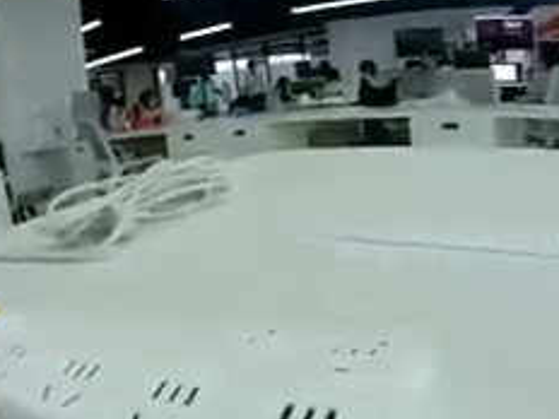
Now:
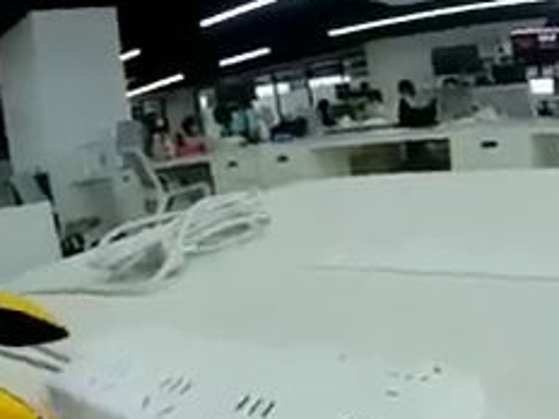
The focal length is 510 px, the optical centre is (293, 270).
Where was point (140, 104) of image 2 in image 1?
[98, 76]
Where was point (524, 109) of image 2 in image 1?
[486, 94]
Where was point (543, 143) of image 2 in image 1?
[505, 126]
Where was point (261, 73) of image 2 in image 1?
[221, 48]
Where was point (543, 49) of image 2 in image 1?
[508, 35]
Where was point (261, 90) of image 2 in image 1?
[220, 65]
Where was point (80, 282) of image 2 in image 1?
[26, 250]
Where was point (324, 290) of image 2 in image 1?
[286, 260]
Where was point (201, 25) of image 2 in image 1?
out of view
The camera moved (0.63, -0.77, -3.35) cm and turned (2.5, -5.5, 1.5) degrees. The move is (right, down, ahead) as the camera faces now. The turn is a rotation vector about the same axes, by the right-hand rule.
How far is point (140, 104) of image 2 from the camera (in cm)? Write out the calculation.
Match in image 1: (98, 76)
Lens distortion: too large to triangulate
Estimated depth: about 529.4 cm
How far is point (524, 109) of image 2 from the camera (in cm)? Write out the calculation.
Match in image 1: (486, 94)
Lens distortion: too large to triangulate
Estimated depth: about 309.9 cm
